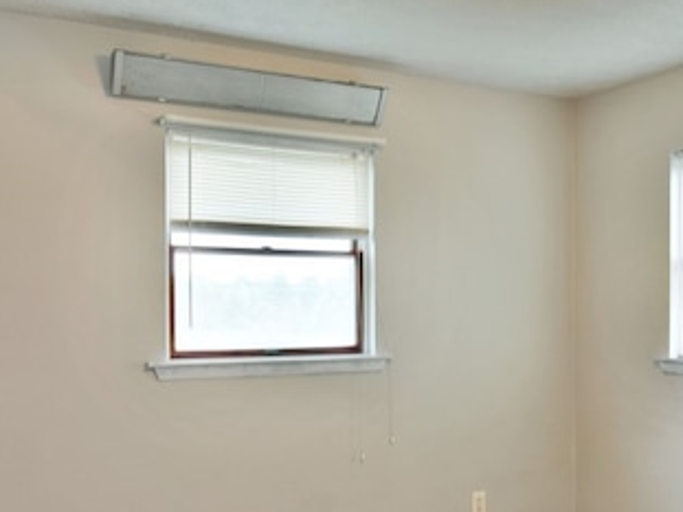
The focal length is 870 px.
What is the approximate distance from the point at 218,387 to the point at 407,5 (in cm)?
168

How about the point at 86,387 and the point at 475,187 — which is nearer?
the point at 86,387

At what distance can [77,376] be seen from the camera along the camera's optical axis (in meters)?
3.41

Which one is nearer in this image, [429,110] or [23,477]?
[23,477]

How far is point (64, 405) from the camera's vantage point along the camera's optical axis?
3.38 m

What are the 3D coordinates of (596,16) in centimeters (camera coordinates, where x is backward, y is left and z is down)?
(-318, -95, -89)

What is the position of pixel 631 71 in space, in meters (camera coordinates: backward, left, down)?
(-3.88, -1.32, -0.84)

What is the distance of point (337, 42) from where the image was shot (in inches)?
143

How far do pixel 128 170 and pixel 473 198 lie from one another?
63.2 inches

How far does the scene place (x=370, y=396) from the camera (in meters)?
3.91

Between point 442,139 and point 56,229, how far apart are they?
69.4 inches

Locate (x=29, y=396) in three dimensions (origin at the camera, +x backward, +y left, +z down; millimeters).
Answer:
(-3338, 1135, 524)

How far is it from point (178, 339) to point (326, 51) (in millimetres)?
1350

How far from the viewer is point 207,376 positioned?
11.8ft

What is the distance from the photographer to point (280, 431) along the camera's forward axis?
3.72 metres

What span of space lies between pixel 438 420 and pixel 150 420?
4.36ft

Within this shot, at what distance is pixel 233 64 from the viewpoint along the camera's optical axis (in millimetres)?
3709

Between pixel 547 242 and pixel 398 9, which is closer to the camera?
pixel 398 9

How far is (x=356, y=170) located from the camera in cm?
397

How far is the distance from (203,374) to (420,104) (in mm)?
1593

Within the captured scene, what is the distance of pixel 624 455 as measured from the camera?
4027 millimetres
